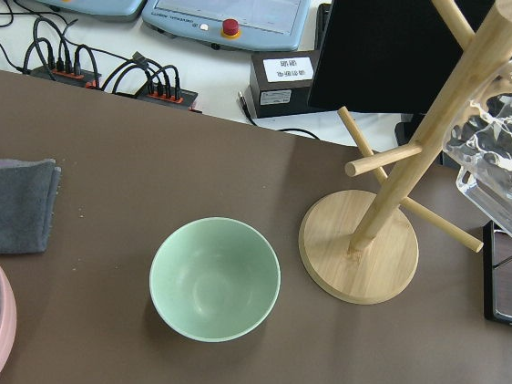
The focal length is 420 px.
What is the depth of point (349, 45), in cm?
49.0
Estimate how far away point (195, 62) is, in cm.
77.4
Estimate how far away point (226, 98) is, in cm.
74.5
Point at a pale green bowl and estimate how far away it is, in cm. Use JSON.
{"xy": [215, 274], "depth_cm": 48.2}
